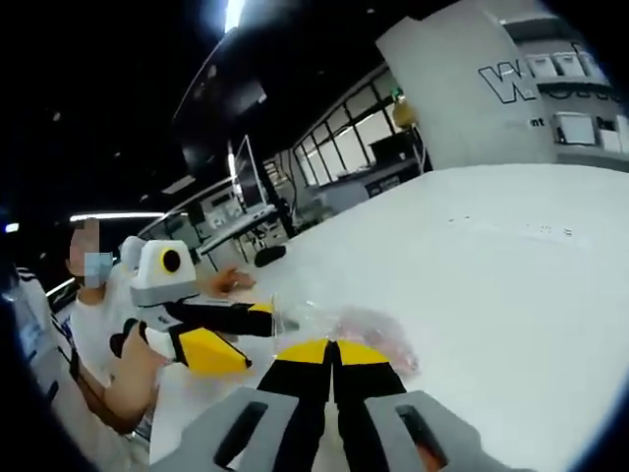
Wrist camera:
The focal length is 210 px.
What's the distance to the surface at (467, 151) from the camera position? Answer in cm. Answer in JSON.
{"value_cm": 164.9}

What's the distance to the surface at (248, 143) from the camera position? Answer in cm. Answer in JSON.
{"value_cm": 55.4}

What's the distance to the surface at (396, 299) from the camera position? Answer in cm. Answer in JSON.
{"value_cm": 22.9}

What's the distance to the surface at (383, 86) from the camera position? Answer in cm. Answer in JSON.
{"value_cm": 271.4}

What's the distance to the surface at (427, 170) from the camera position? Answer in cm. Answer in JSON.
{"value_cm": 224.9}

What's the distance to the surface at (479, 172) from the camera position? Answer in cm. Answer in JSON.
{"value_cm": 59.6}

